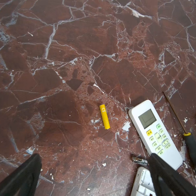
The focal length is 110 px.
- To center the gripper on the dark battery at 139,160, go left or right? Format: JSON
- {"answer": "right"}
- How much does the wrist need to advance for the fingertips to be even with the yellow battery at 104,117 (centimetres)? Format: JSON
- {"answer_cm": 11}
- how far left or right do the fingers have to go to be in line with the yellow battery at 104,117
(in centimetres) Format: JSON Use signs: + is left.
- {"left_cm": -2}
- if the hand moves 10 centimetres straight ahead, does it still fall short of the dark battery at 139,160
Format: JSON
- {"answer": false}
